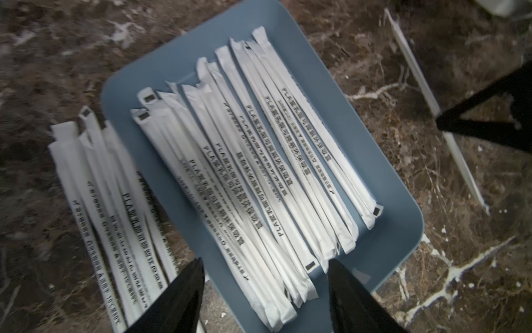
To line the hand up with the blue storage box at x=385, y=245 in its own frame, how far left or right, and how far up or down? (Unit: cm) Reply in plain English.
Aligning the claw with the blue storage box at x=385, y=245 in the end effector's frame takes 12.6 cm right and 6.8 cm down.
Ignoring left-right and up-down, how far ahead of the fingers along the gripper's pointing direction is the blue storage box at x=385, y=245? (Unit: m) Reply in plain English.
In the pointing direction, the distance still to close between the jaws and the blue storage box at x=385, y=245 is 0.070 m.
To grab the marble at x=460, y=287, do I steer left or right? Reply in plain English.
With respect to the fingers, the marble at x=460, y=287 is located on the right.
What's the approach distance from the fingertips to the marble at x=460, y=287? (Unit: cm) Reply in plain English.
The remaining forward travel before the fingers are even with the marble at x=460, y=287 is 7.0 cm.
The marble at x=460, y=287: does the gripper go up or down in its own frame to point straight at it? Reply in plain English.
For pointing at the marble at x=460, y=287, the required vertical shift in the end effector's frame is down.
